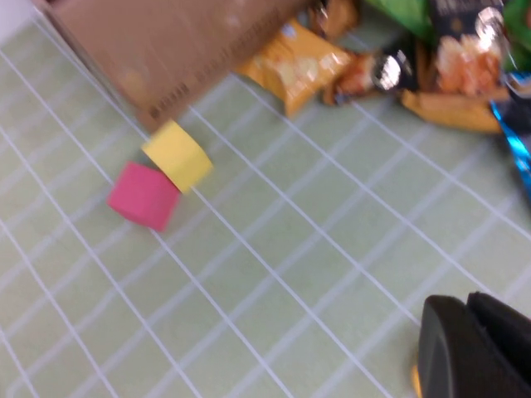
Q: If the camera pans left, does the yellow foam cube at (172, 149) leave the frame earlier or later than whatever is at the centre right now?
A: Later.
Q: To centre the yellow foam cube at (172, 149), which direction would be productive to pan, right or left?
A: Left.
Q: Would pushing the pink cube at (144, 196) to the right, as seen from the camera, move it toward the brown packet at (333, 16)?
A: Yes.
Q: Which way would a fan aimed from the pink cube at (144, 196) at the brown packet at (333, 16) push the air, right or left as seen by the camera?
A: Right.
